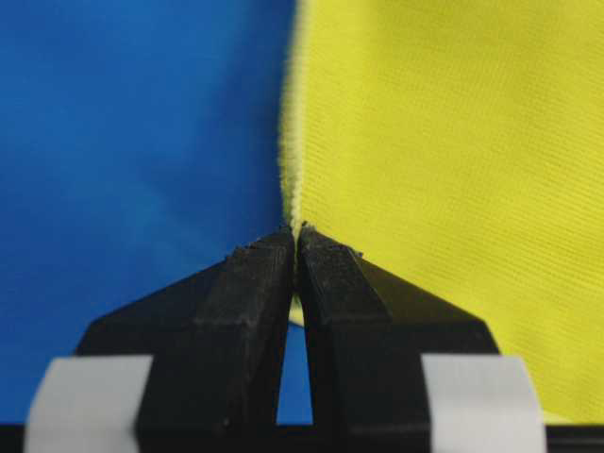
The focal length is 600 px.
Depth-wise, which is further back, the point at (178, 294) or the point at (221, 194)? The point at (221, 194)
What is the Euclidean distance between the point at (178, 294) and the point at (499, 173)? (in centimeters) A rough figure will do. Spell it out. Fourteen centimetres
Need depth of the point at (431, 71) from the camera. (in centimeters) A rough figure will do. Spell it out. Twenty-one centimetres
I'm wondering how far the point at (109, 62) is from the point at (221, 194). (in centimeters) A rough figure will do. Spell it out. Six centimetres
